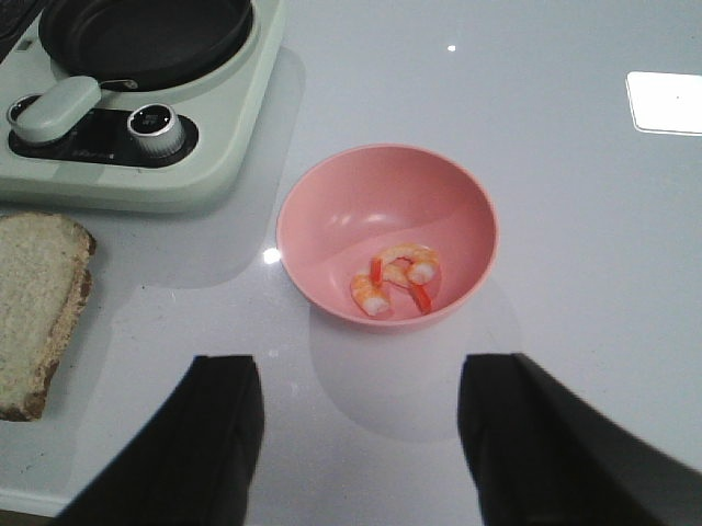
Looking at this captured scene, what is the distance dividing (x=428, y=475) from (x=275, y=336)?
12.6 centimetres

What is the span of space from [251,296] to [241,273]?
2.1 centimetres

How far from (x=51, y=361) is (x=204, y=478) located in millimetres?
288

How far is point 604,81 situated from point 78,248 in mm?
440

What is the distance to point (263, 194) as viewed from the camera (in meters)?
0.421

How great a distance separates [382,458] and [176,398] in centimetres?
24.2

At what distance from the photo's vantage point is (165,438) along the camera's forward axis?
8.4 centimetres

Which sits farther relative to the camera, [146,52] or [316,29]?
[316,29]

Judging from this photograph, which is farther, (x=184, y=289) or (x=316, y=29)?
(x=316, y=29)

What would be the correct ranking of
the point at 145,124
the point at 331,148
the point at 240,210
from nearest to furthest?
the point at 145,124 → the point at 240,210 → the point at 331,148

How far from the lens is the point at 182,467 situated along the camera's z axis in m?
0.078

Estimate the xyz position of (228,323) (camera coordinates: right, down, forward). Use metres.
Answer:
(-0.080, 0.049, 0.361)

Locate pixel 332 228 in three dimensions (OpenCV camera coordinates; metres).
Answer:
(-0.010, -0.015, 0.366)

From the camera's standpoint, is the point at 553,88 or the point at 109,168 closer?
the point at 109,168

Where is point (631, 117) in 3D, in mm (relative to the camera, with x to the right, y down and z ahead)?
(233, -109, 448)

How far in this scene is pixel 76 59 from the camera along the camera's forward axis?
1.346 feet

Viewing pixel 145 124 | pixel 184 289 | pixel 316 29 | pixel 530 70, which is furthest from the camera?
pixel 316 29

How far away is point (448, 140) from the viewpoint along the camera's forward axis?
44.4cm

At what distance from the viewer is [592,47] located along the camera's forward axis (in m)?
0.498

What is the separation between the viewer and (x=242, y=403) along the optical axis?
0.304ft

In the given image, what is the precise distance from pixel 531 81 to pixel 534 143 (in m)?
0.074

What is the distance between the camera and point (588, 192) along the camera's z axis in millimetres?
408

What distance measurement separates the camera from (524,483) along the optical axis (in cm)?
7.8
